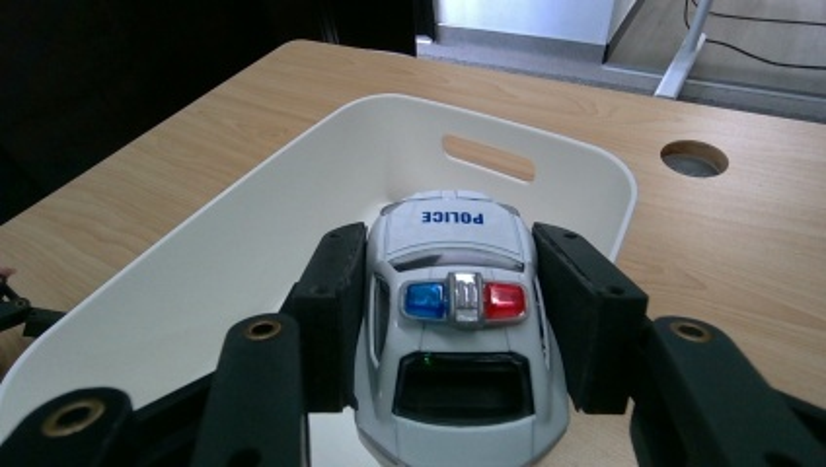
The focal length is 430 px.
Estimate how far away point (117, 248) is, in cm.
37.0
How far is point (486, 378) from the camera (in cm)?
7.7
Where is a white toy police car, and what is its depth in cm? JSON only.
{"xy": [462, 394], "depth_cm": 7.6}
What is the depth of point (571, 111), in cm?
42.0
